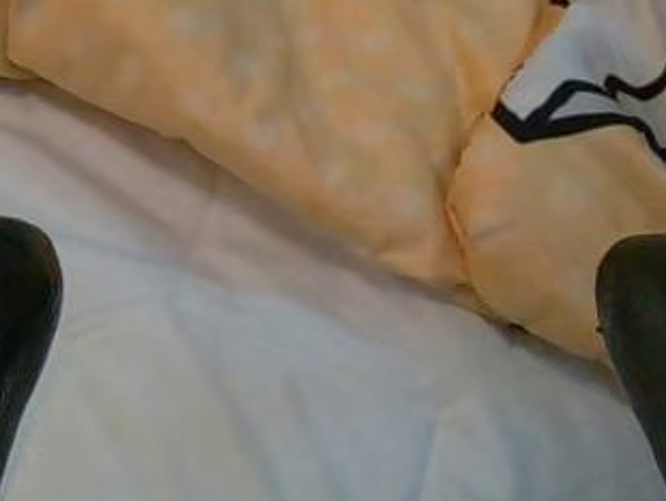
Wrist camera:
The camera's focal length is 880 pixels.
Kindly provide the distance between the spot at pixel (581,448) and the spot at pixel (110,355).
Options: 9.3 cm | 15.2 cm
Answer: 15.2 cm
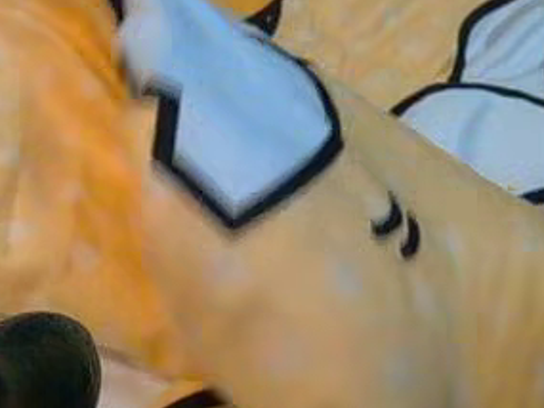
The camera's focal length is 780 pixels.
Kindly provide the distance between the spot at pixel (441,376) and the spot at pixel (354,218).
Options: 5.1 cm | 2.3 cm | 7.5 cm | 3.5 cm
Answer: 5.1 cm
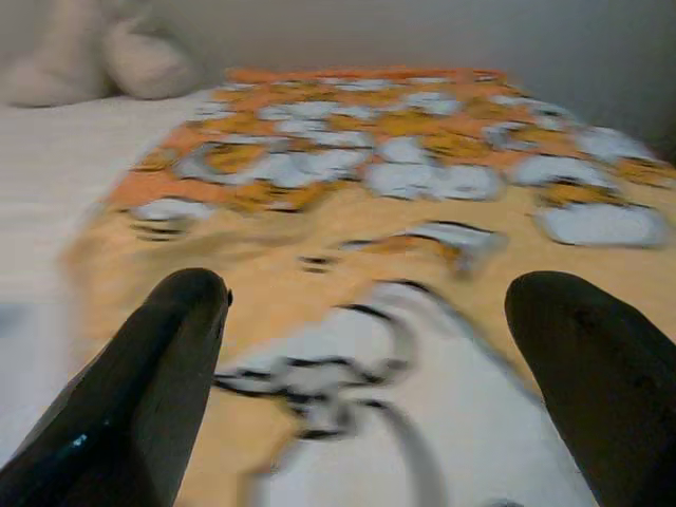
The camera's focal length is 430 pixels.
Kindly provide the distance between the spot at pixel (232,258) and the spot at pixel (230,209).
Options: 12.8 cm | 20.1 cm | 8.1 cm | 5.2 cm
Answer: 12.8 cm
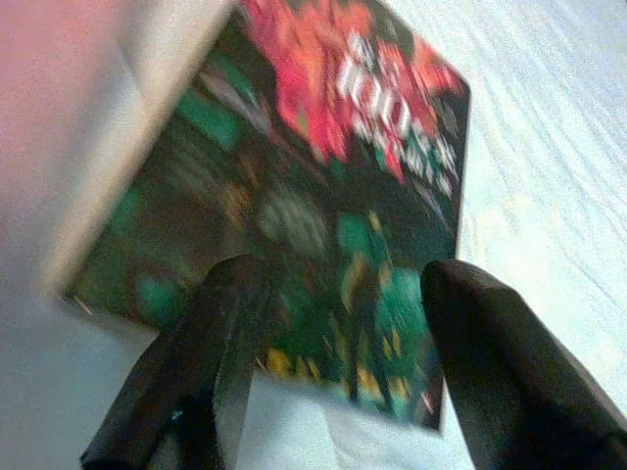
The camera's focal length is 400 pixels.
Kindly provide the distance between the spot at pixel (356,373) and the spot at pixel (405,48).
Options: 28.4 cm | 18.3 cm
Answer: 18.3 cm
